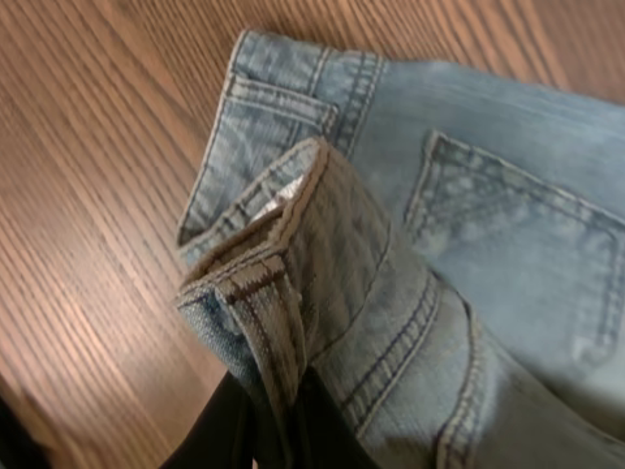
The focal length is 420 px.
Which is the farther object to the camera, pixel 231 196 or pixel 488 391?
pixel 488 391

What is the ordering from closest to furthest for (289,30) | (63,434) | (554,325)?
(289,30) → (554,325) → (63,434)

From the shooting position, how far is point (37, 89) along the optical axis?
21.2 centimetres

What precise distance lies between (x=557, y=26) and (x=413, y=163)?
0.09m

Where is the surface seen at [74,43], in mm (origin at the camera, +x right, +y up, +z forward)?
(-123, 99, 207)

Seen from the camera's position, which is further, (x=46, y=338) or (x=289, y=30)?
(x=46, y=338)

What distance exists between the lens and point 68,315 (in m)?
0.24

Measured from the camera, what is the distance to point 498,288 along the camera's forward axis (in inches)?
8.98

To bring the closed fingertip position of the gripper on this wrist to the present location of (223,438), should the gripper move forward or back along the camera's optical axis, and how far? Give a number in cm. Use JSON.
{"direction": "back", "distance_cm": 3.4}

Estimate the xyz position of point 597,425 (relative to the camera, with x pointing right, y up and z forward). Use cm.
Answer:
(15.3, -10.3, 24.2)

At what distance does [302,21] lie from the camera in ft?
0.67

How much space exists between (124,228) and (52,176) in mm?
49

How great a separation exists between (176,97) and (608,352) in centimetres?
26.0

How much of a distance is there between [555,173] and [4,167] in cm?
29.1

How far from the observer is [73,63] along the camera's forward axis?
20.9 centimetres

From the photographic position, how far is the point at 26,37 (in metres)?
0.21

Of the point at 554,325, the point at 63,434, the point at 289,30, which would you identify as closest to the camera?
the point at 289,30

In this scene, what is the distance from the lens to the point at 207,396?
0.25m

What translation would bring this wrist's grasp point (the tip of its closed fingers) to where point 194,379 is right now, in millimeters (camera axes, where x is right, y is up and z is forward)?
(-60, -52, 150)

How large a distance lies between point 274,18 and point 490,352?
0.676 feet

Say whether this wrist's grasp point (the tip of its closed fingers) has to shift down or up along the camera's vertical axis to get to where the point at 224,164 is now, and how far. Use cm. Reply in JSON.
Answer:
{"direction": "up", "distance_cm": 6.9}

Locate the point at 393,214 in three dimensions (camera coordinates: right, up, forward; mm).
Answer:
(41, 10, 220)

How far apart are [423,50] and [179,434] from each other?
255 millimetres

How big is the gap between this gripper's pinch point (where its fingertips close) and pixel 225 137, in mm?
142

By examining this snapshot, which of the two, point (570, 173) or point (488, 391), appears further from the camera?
point (488, 391)

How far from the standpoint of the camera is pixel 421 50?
8.11 inches

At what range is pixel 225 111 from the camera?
0.20 metres
